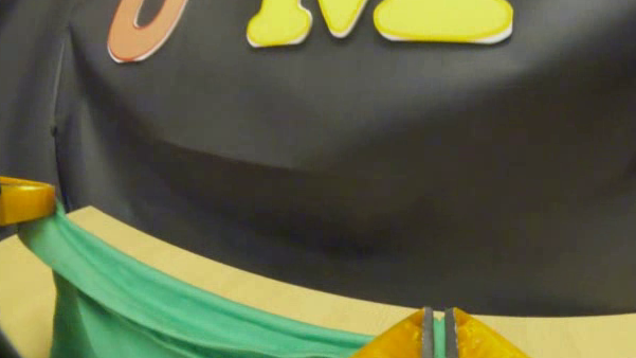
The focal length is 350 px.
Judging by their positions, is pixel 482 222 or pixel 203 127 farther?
pixel 203 127

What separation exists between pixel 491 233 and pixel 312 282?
0.845 ft

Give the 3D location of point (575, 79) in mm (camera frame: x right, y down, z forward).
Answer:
(244, -118, 262)

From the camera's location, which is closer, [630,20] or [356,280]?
[630,20]

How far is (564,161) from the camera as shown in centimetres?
28.6

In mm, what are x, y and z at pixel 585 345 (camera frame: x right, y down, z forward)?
(269, 212, 251)

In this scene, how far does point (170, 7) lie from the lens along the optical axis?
0.502 m

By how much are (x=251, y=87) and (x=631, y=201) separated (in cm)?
48.2

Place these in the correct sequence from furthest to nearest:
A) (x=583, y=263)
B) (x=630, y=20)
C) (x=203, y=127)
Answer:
(x=203, y=127), (x=583, y=263), (x=630, y=20)

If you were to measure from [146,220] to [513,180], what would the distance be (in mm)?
607

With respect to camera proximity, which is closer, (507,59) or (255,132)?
(507,59)

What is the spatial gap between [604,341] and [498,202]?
0.751ft

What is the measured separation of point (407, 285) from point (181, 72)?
0.481 meters

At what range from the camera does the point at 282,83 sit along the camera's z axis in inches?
16.51

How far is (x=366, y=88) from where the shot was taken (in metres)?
0.370

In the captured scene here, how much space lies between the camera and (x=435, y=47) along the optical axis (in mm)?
326

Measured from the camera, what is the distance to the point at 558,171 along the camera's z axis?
0.956 ft

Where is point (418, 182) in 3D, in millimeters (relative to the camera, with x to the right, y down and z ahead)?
(108, 4, 366)

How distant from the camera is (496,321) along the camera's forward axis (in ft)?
1.102

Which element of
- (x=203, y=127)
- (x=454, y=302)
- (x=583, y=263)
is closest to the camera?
(x=583, y=263)

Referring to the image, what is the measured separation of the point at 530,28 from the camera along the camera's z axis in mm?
272

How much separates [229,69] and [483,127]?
1.124ft

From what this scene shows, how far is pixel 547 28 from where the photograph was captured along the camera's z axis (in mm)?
263
